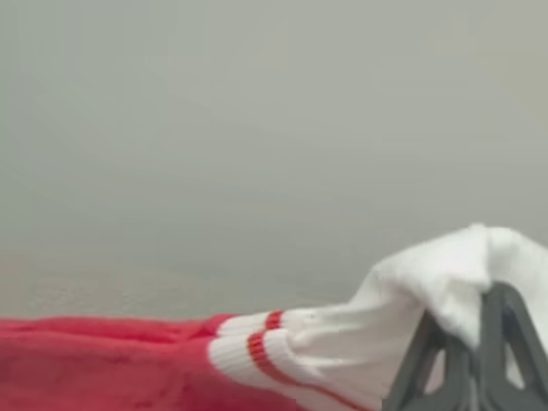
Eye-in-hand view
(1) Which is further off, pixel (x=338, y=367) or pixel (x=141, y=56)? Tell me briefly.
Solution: Pixel (x=141, y=56) sits farther back.
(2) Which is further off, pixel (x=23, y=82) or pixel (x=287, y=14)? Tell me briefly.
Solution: Pixel (x=23, y=82) sits farther back.
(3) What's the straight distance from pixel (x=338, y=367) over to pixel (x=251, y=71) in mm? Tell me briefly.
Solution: It's about 654 mm.
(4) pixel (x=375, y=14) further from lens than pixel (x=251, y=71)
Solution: no
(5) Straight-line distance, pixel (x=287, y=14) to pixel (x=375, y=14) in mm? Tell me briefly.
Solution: Roughly 96 mm in a straight line.
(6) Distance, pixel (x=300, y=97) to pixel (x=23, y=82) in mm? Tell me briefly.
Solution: About 380 mm apart.
